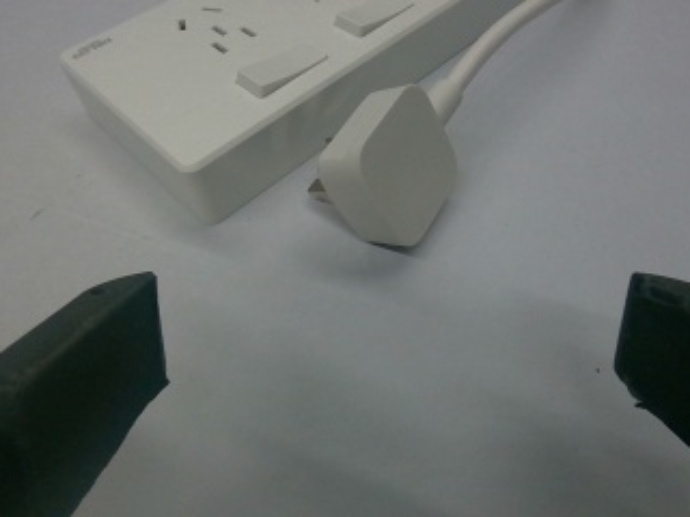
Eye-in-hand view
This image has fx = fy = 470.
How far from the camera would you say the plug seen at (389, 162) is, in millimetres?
122
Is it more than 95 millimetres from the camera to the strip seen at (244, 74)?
Yes.
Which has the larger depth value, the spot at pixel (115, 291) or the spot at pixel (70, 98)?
spot at pixel (70, 98)
